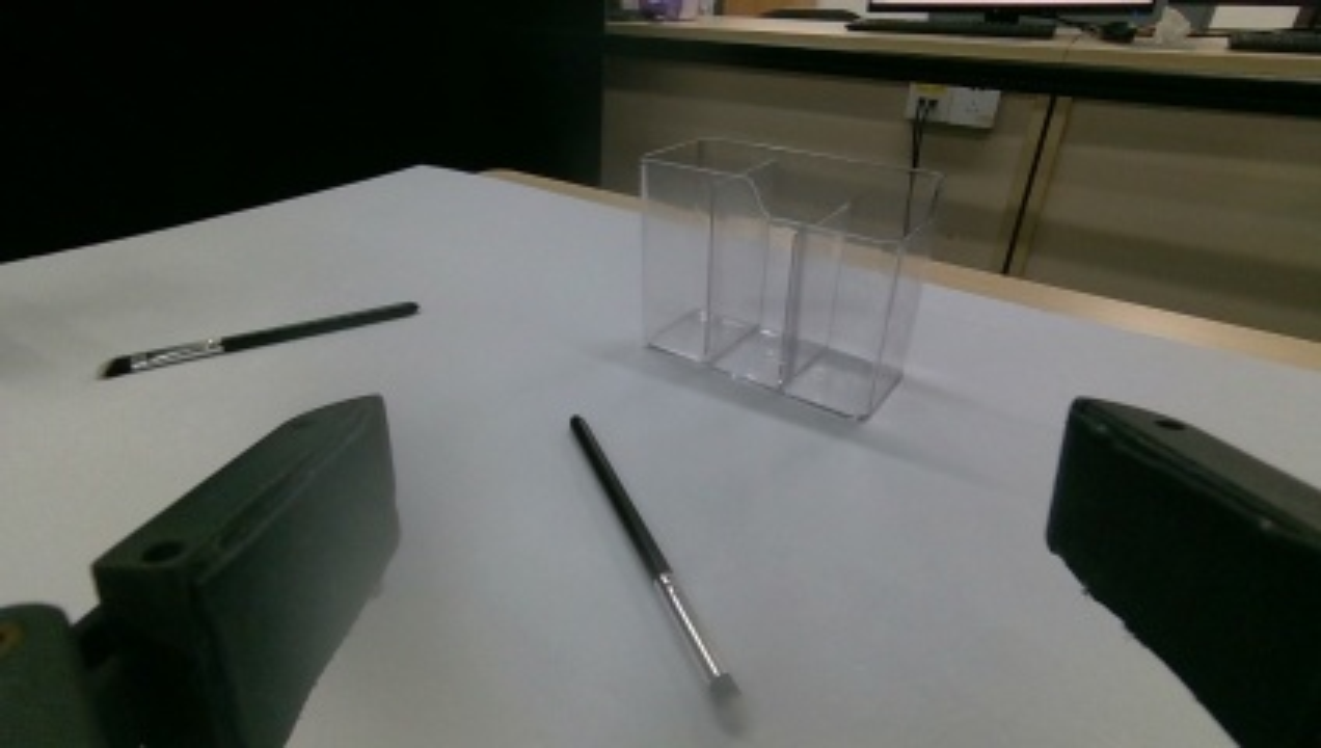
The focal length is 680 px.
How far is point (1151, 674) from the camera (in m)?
0.19
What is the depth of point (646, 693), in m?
0.19
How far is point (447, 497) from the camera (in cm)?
26.0
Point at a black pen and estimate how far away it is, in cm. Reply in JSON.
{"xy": [138, 363], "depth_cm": 34.3}
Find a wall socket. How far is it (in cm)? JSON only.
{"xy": [964, 104], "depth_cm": 130.8}
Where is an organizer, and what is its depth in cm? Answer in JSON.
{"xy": [786, 232], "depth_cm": 28.6}
